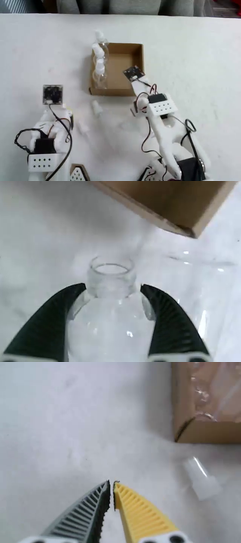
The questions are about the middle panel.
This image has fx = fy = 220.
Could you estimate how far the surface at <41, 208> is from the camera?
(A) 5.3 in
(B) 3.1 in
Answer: (A)
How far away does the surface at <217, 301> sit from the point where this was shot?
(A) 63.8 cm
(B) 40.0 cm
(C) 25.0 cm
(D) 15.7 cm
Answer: (D)
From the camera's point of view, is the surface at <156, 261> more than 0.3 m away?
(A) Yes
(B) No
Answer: (B)
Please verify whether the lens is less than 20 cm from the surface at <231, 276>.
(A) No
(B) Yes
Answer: (B)
